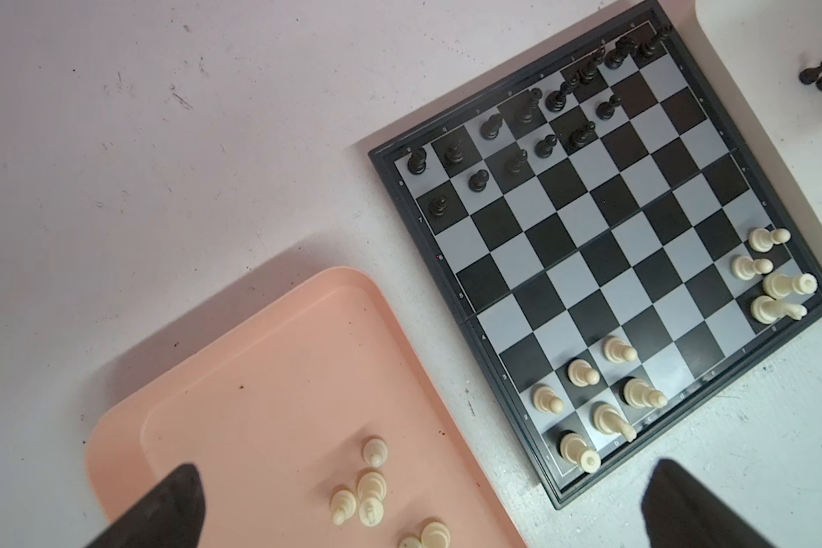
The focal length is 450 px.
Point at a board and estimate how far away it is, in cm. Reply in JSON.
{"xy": [592, 247], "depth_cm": 30.8}
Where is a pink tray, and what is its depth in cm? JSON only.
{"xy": [268, 410], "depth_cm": 29.3}
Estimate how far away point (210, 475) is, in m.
0.285
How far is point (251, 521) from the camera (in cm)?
28.3
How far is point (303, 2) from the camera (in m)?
0.339
